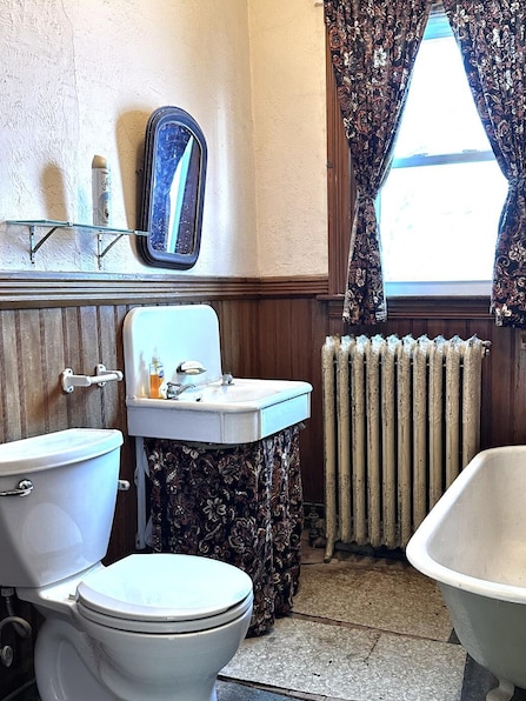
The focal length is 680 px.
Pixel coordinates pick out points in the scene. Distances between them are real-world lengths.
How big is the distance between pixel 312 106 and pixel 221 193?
60cm

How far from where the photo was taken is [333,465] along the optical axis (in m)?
2.97

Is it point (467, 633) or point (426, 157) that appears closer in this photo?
point (467, 633)

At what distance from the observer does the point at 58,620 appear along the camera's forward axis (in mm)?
1778

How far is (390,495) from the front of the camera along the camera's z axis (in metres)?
2.87

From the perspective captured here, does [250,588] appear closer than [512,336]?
Yes

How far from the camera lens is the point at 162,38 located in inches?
104

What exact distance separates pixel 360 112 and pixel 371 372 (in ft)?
3.70

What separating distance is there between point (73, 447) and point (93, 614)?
0.44 meters

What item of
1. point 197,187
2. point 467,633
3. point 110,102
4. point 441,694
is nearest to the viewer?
point 467,633

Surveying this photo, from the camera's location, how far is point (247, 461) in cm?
224

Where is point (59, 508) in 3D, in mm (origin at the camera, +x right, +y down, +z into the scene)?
(-527, 411, 1783)

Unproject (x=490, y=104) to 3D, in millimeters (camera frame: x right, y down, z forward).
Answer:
(924, -1001, 2759)

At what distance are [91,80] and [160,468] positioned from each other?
1.31 m

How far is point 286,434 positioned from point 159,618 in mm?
1075

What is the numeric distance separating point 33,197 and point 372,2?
179cm

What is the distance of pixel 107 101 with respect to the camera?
2.34 meters

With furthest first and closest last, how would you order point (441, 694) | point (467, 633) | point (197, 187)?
1. point (197, 187)
2. point (441, 694)
3. point (467, 633)

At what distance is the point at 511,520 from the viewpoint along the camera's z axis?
271cm

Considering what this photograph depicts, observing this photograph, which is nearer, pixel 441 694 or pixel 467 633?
pixel 467 633

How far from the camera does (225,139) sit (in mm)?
3072

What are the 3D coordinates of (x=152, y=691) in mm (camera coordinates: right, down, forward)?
(-260, 802, 1597)

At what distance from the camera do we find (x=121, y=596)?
1613mm
